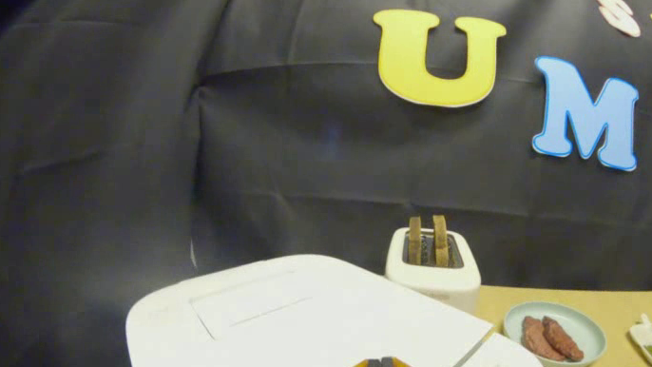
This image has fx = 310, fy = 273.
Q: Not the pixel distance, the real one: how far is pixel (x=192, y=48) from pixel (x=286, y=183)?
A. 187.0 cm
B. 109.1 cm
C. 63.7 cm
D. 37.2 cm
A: C
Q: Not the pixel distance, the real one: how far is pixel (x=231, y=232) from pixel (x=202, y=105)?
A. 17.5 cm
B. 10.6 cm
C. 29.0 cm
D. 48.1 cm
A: D
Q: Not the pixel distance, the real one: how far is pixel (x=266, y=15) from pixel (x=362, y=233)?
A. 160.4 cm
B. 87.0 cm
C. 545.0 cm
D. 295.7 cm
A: B
